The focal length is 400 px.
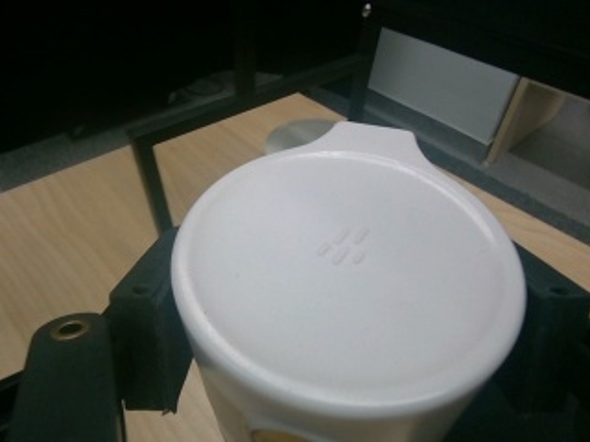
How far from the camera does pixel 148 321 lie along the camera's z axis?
0.069 metres

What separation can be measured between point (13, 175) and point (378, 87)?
150.1 centimetres

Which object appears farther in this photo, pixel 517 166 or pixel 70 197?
pixel 517 166

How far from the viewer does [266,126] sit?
524mm

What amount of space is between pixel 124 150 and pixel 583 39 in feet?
1.403

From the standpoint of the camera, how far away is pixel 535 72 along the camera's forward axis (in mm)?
215

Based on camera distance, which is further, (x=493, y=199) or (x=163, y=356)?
(x=493, y=199)

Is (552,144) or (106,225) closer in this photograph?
(106,225)

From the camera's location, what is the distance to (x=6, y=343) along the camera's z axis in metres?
0.278

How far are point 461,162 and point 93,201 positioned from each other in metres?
1.515

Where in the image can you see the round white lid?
[349,277]

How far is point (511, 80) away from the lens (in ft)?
4.606

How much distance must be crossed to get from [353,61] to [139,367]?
0.952ft

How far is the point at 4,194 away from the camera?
394 millimetres

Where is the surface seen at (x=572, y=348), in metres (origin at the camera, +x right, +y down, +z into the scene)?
(0.049, 0.023, 0.071)

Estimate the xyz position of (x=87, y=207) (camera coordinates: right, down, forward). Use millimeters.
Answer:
(-201, -13, 386)

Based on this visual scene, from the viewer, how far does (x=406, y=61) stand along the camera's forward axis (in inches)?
64.93

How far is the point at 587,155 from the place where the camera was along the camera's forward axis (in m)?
1.692
